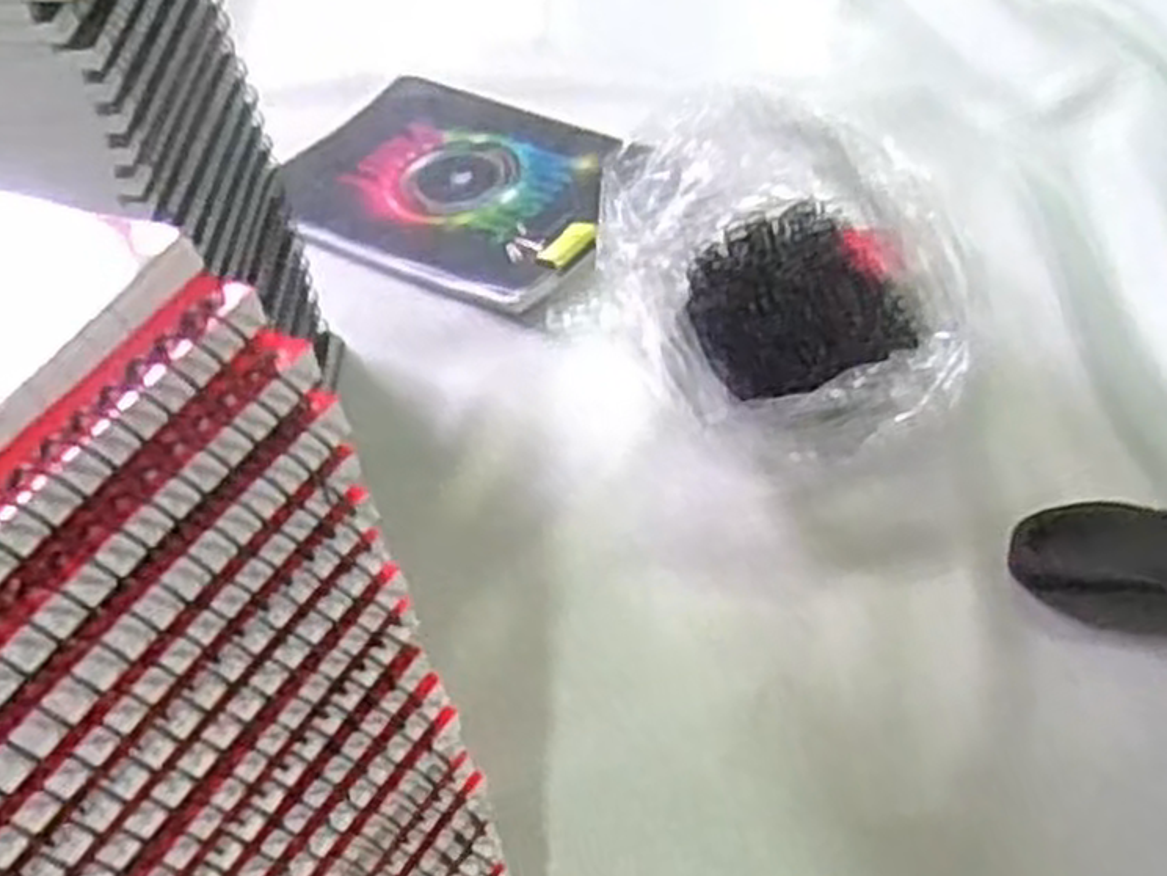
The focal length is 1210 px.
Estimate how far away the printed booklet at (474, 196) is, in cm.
71.1
